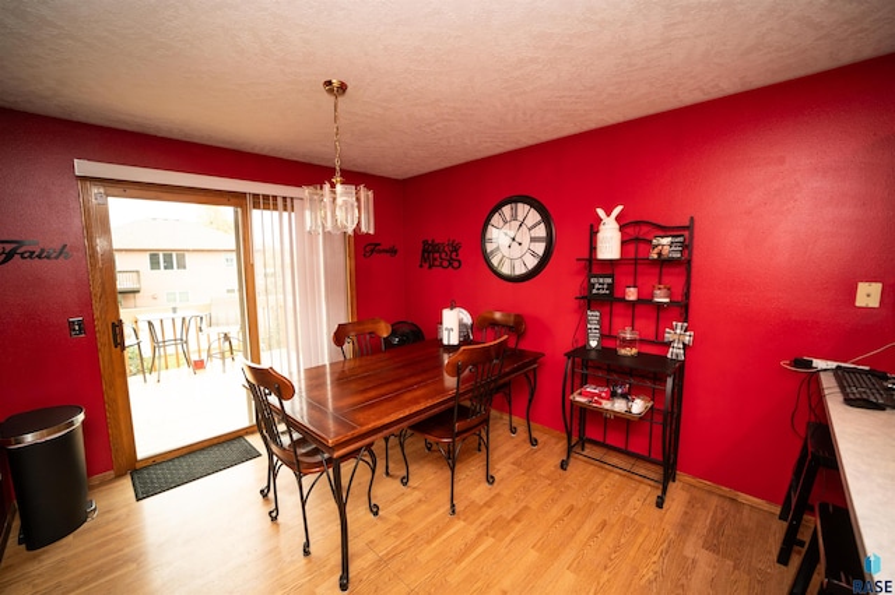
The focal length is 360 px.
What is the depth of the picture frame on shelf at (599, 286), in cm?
256.0
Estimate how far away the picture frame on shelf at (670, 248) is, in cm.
224.6
